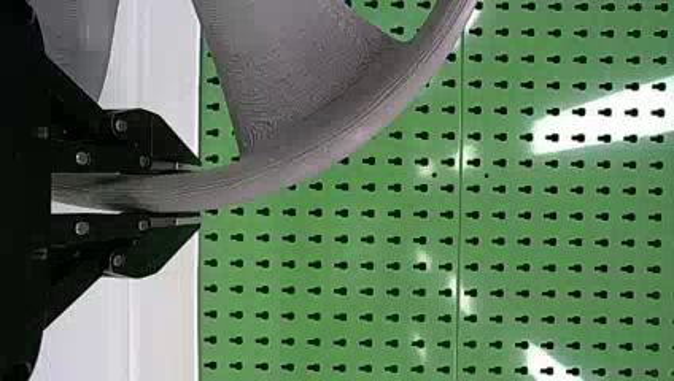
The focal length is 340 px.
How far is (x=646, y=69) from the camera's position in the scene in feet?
1.97

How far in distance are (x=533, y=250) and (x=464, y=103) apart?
0.999 feet

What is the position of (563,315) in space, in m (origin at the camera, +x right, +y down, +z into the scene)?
(0.426, 0.231, 0.644)

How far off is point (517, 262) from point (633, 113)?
337 mm

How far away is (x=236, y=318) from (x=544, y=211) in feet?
2.03

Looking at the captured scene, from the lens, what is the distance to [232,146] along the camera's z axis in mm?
651

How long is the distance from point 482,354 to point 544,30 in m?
0.61

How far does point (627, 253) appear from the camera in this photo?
0.64 meters

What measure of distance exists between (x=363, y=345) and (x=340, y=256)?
0.18m

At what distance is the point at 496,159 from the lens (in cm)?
64.5

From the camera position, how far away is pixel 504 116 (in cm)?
62.9

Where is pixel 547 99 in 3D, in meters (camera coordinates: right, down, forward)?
(0.379, -0.172, 0.618)

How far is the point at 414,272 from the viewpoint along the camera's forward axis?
0.65 metres

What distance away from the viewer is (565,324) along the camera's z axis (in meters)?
0.64

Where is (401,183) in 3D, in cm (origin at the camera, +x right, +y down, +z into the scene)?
(11.8, -2.0, 64.9)

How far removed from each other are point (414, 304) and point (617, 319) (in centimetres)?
38.5

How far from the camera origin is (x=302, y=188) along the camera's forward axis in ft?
2.14

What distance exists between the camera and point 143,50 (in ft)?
1.82
